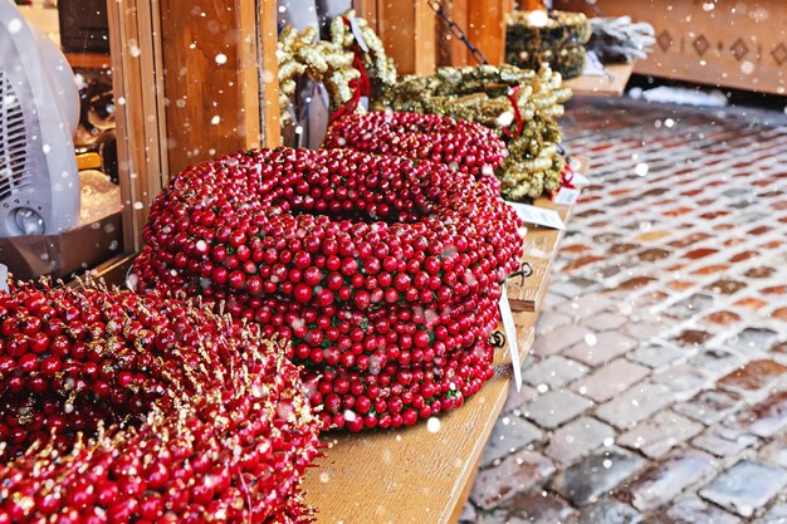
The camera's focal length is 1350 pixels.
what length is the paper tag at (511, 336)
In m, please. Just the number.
0.10
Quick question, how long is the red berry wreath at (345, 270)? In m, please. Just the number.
0.30
